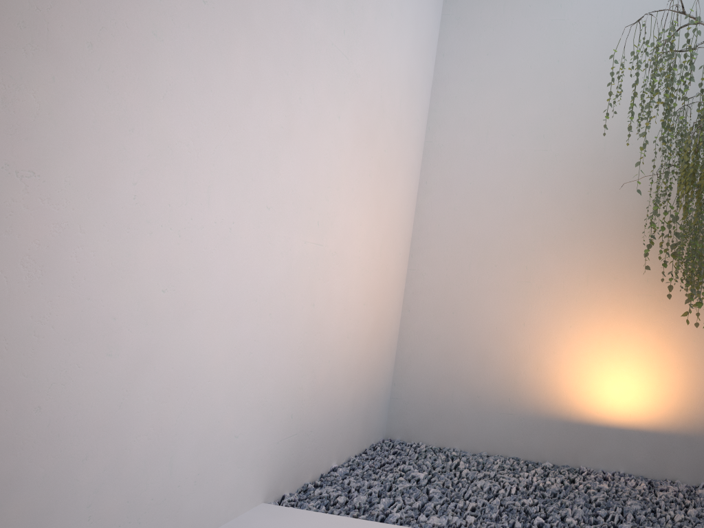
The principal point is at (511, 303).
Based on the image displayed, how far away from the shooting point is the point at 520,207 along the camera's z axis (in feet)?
12.6

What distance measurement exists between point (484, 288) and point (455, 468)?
45.9 inches

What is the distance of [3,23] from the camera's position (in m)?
1.19

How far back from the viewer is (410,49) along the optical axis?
11.4 feet

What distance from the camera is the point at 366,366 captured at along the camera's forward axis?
342cm

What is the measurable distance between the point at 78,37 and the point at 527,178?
2.73m

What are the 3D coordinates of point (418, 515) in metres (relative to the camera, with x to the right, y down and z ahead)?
(-0.41, 0.94, 2.57)

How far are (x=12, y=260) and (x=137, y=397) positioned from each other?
550mm

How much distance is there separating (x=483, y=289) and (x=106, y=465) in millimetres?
2492

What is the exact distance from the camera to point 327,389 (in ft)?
9.63

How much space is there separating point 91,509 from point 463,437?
2.44 m

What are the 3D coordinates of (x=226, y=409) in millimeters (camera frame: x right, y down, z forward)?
(-1046, 388, 2112)

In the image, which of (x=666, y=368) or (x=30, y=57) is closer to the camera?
(x=30, y=57)

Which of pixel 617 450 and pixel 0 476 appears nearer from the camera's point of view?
pixel 0 476

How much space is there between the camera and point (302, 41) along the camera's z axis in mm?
2300

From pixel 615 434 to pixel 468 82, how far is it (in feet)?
8.38

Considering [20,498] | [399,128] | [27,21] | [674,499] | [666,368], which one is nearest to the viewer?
[27,21]

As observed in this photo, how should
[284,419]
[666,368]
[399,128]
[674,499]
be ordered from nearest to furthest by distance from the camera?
[284,419]
[674,499]
[399,128]
[666,368]

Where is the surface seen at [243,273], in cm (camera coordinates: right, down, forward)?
(-99, -11, 211)

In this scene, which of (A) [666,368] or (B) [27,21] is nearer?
(B) [27,21]

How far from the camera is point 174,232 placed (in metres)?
1.74

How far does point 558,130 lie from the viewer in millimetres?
3824

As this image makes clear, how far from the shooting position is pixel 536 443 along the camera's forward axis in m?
3.78
